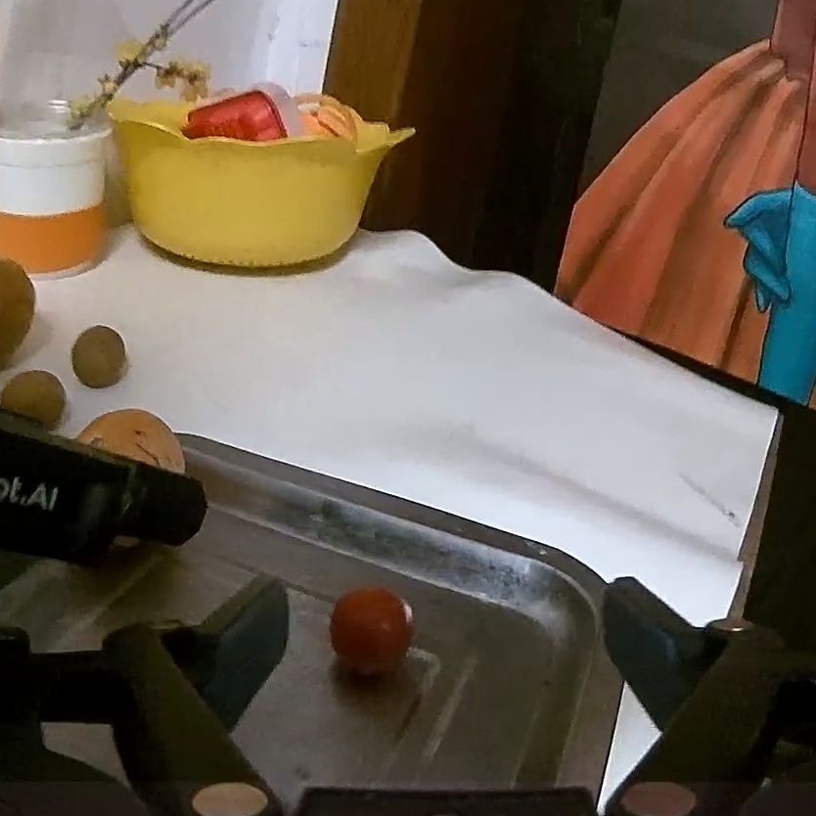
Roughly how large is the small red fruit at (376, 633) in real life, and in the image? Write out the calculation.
Real size ~ 2.4 cm
Edge pixels: (329, 633), (413, 633)
Size in pixels = 413 - 329 = 84 px
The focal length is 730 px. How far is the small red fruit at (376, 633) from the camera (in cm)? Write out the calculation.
Distance from the camera = focal length * real size / size in pixels = 730 * 2.4 / 84 = 20.9 cm
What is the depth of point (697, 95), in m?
0.650
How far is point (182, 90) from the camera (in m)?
0.431
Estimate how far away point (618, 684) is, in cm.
19.3
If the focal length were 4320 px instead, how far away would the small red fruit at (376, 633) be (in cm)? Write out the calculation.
Distance from the camera = focal length * real size / size in pixels = 4320 * 2.4 / 84 = 123.4 cm
